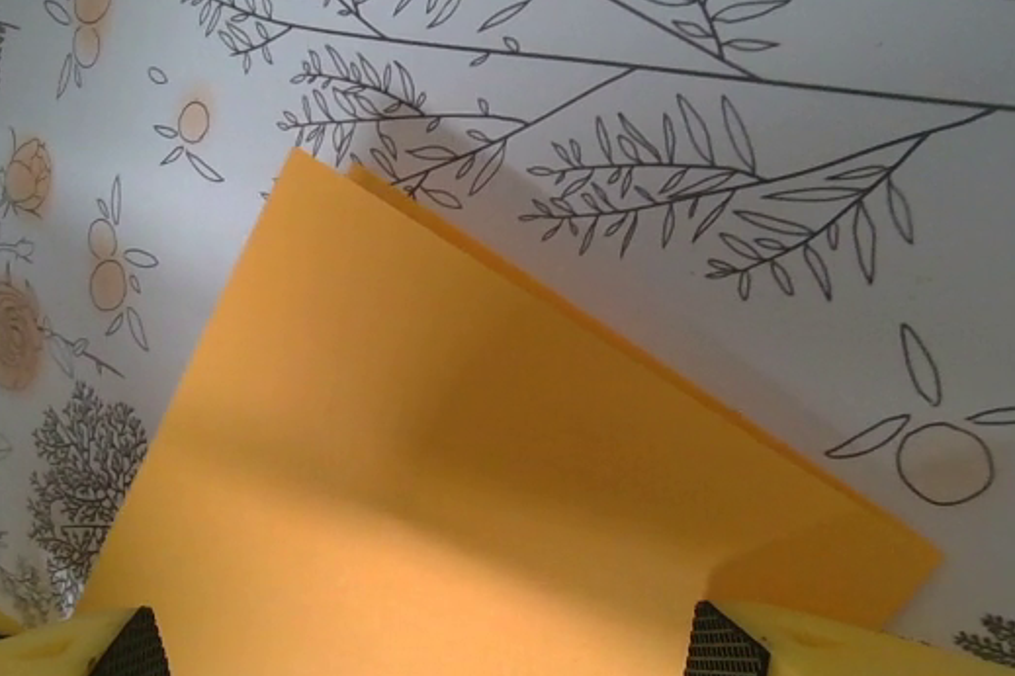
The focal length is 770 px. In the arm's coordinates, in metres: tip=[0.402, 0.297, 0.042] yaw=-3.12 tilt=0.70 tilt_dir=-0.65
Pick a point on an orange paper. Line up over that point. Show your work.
Orange paper: at (427, 524)
Going straight down, the gripper lands at: (491, 599)
Offset right in the picture ≈ -0.010 m
Offset up in the picture ≈ 0.010 m
Picture right, in the arm's axes = (cos(yaw), sin(yaw)) = (cos(-3.12), sin(-3.12)) = (-1.000, -0.022)
Picture up, in the arm's axes = (-sin(yaw), cos(yaw)) = (0.022, -1.000)
Move = offset right × picture right + offset up × picture up = -0.010 × (-1.000, -0.022) + 0.010 × (0.022, -1.000) = (0.010, -0.010) m
New position = tip + move = (0.402, 0.297) + (0.010, -0.010) = (0.412, 0.287) m
Distance to move = √(0.010² + (-0.010)²) = 0.014 m
Already lined up (within 0.02 m)? 0.014 < 0.02, so yes
